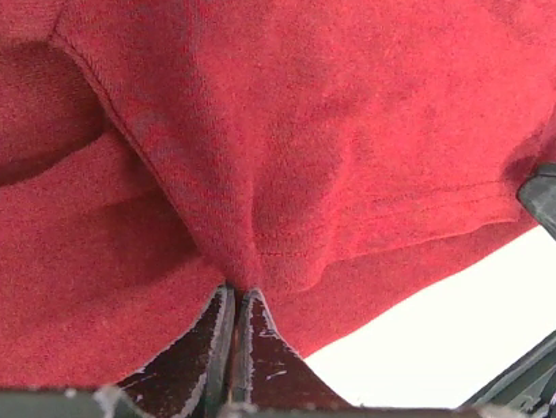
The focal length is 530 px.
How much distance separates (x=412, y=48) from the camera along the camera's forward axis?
0.175 meters

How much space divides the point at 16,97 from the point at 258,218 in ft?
0.239

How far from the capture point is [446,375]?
30.3 cm

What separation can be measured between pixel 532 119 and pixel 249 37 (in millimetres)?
140

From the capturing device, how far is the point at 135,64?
0.428 ft

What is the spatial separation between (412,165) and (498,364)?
20.3 cm

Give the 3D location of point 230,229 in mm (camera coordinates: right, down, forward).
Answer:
(-13, 6, 149)

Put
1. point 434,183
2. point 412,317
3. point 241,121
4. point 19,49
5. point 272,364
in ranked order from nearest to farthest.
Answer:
point 272,364, point 19,49, point 241,121, point 434,183, point 412,317

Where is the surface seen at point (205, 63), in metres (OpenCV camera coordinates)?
(-0.018, -0.036, 0.133)

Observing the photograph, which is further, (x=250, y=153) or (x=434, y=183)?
(x=434, y=183)

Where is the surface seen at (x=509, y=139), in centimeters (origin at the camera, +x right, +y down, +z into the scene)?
(9.4, -2.8, 22.0)

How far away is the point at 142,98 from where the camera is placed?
134 millimetres

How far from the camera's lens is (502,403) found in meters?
0.347

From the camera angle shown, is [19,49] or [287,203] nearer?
[19,49]

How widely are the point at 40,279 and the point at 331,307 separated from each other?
0.108 meters

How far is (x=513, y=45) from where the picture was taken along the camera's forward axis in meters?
0.198

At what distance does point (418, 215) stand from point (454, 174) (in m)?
0.022

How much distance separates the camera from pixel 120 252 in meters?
0.154

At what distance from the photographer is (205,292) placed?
0.564ft

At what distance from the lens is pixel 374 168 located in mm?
185

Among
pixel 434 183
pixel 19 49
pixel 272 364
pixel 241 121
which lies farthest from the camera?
pixel 434 183

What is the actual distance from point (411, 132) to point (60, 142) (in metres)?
0.116
